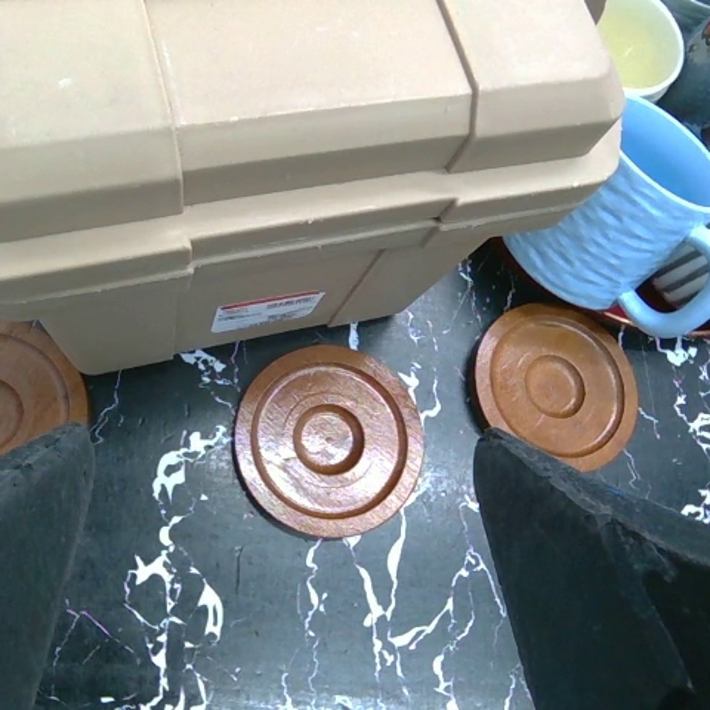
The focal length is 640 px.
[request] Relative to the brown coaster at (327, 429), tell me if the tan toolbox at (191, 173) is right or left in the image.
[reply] left
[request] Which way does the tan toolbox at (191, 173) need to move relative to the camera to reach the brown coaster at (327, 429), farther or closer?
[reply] farther
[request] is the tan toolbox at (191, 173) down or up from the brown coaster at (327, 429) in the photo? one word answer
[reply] up
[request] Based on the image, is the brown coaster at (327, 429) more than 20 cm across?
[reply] no
